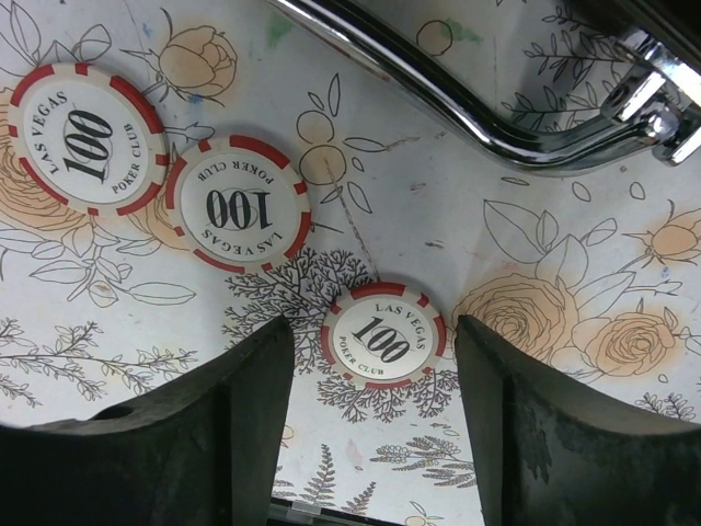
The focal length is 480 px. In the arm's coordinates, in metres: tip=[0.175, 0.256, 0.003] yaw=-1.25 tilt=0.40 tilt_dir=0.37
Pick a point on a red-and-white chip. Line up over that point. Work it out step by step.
Red-and-white chip: at (383, 329)
Where the gripper would land: (374, 324)
Gap right in the image ≈ 0.003 m
Gap up in the image ≈ -0.002 m
Image right, in the arm's axes = (cos(yaw), sin(yaw)) = (cos(-1.25), sin(-1.25)) = (0.315, -0.949)
Image up, in the arm's axes = (-sin(yaw), cos(yaw)) = (0.949, 0.315)
Move = gap right · image right + gap up · image up = 0.003 · (0.315, -0.949) + (-0.002) · (0.949, 0.315) = (-0.001, -0.003) m
New position = tip + move = (0.175, 0.256) + (-0.001, -0.003) = (0.174, 0.253) m
Length of the move = √((-0.001)² + (-0.003)²) = 0.003 m
Lined up before moving (within 0.02 m)? 0.003 < 0.02, so yes
